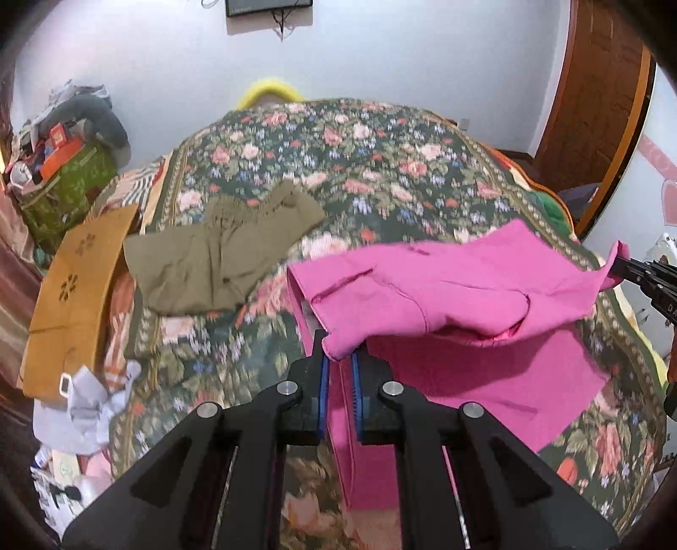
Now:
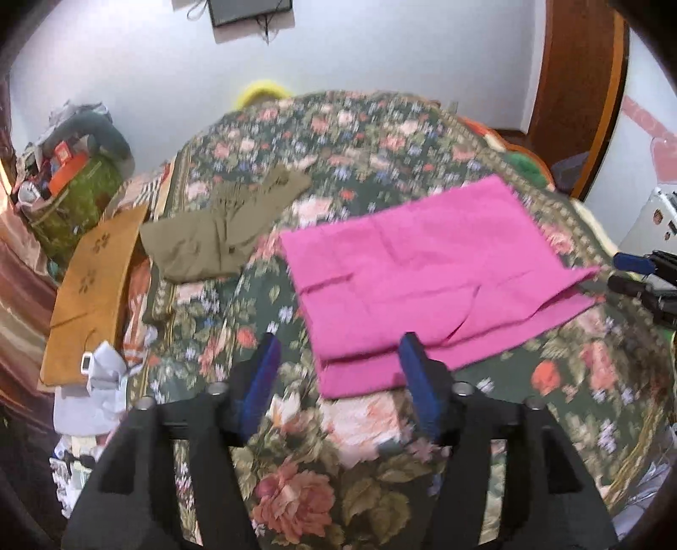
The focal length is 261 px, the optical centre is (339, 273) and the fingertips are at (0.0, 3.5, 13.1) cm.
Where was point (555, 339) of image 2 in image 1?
[577, 431]
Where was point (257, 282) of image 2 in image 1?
[260, 347]
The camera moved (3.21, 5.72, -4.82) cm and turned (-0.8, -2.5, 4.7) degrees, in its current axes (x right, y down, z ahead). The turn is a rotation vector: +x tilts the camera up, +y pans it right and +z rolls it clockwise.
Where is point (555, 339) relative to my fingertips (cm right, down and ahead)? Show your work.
Match in image 1: (577, 431)
Lens distortion: too large to triangulate
Depth: about 15.5 cm
Right of the camera: about 17.8 cm
Down from the camera: about 5.5 cm
Offset = (right, down, depth) - fingertips = (17.8, 5.5, 15.5) - (0.0, 3.5, 13.1) = (17.8, 2.0, 2.4) cm
If I closed now, would that point be between the fingertips? no
